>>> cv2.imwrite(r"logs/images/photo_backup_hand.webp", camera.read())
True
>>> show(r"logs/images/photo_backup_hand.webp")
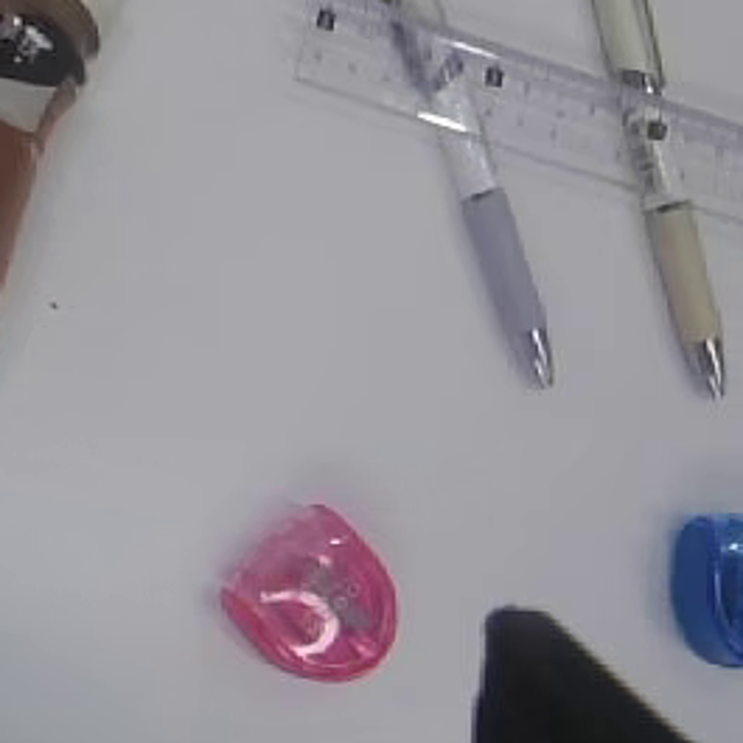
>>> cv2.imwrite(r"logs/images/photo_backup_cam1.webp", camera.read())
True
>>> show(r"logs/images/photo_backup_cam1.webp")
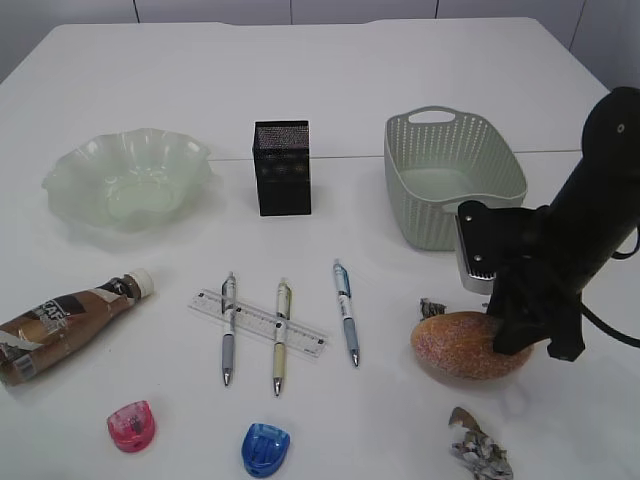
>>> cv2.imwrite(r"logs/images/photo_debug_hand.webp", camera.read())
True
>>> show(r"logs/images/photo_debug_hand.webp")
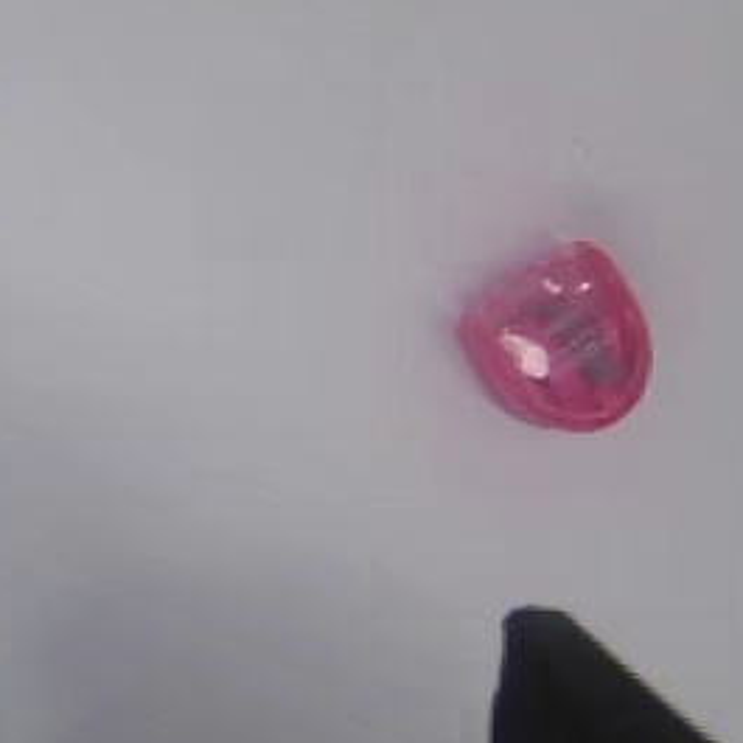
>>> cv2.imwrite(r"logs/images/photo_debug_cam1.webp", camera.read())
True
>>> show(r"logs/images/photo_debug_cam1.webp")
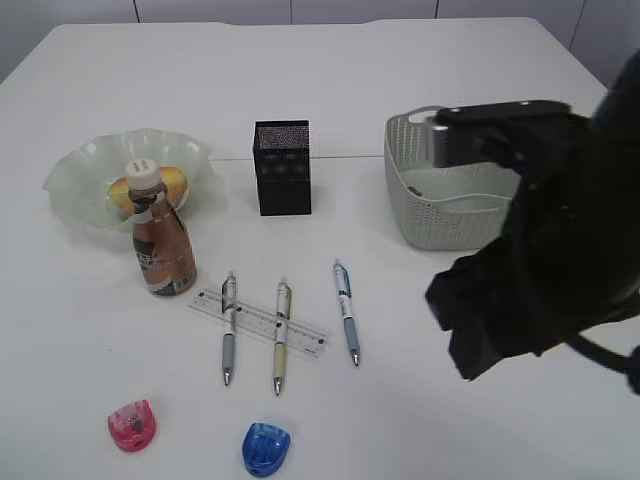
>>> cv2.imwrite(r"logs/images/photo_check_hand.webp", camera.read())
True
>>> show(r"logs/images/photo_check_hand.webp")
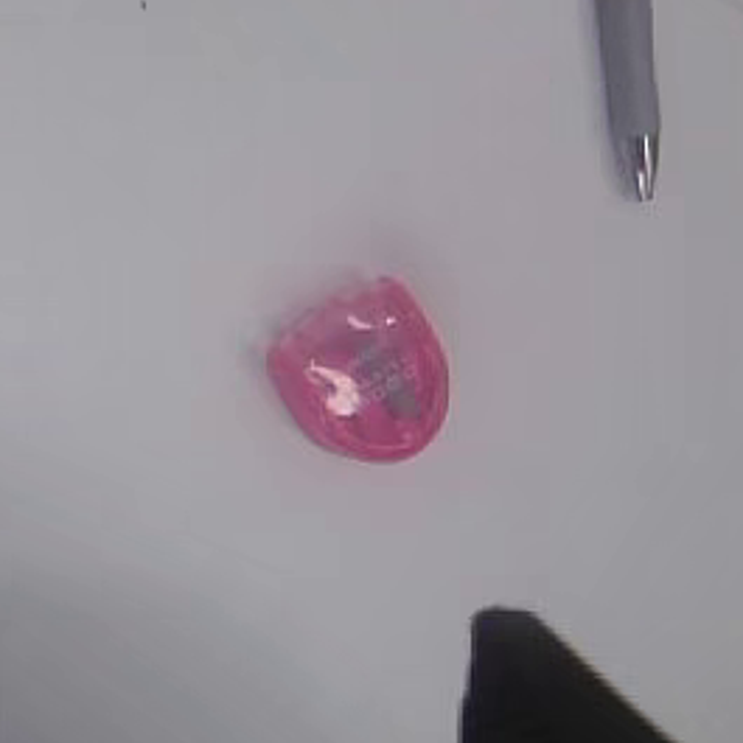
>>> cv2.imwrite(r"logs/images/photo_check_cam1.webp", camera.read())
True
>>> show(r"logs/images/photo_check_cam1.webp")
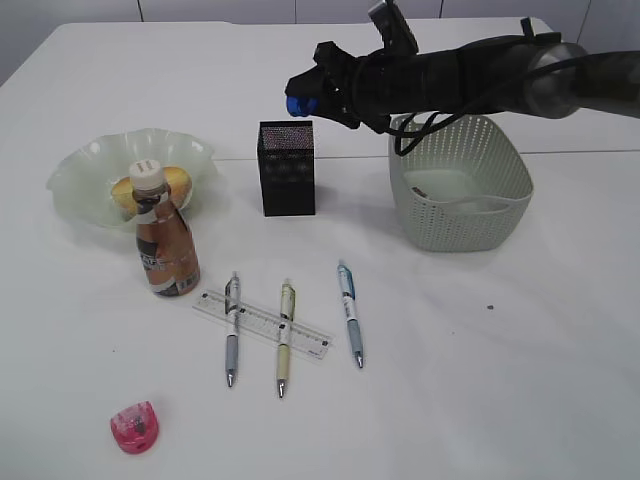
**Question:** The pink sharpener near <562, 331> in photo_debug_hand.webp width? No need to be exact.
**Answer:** I'd put it at 39 millimeters.

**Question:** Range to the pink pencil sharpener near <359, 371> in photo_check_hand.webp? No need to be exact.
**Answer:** I'd estimate 319 millimeters.

